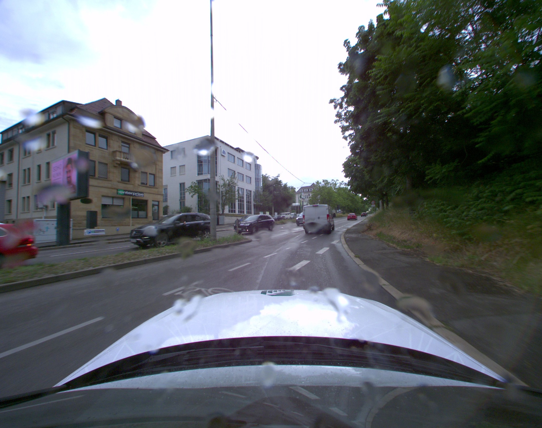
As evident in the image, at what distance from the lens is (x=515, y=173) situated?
23.0 feet

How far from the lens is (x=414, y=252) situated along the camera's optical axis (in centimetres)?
712

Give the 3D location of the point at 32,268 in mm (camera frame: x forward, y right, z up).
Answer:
(5470, -6533, -1472)

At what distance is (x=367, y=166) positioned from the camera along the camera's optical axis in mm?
12456

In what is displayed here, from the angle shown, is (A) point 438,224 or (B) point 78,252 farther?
(B) point 78,252

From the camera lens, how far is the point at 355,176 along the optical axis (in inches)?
1006

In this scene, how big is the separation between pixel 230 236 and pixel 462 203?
9.99 meters

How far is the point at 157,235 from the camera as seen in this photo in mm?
10035

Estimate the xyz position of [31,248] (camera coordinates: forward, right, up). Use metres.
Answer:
(6.48, -7.78, -1.12)

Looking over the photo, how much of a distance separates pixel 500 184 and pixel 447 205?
155 cm

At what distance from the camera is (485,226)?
5.35 m

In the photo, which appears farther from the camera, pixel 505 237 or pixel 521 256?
pixel 505 237

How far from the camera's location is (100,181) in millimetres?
22125

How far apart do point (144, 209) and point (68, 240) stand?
657 inches

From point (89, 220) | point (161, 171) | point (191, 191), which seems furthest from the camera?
point (191, 191)

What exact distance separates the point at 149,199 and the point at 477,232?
102 feet

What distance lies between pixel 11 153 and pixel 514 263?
45218mm

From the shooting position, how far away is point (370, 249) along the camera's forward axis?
8088 millimetres

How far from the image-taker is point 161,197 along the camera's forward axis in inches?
1134

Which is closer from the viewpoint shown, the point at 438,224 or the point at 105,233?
the point at 438,224

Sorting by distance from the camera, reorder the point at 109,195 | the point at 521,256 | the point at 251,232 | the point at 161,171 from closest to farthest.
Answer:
the point at 521,256
the point at 251,232
the point at 109,195
the point at 161,171

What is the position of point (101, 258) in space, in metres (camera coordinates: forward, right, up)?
(6.65, -5.67, -1.49)

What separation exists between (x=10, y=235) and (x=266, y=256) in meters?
7.85
